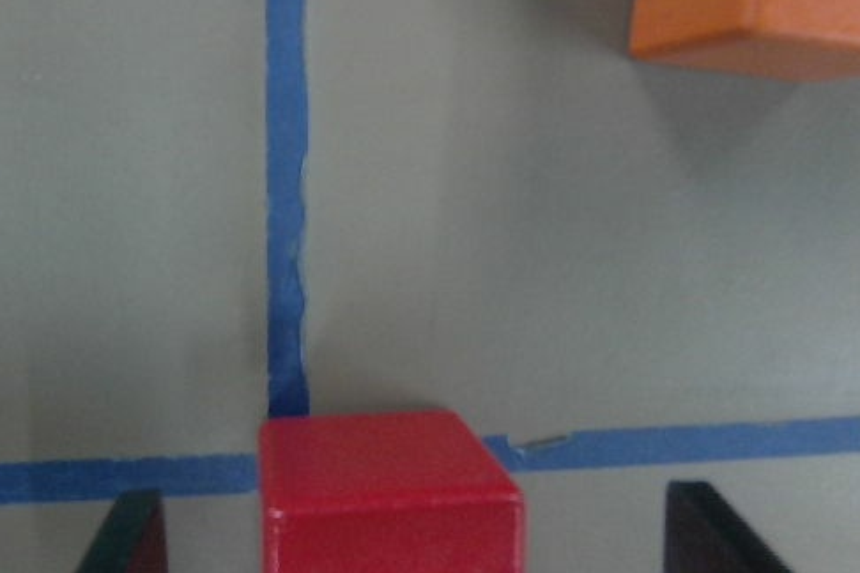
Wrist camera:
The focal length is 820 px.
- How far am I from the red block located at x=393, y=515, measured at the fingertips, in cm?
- 0.9 centimeters
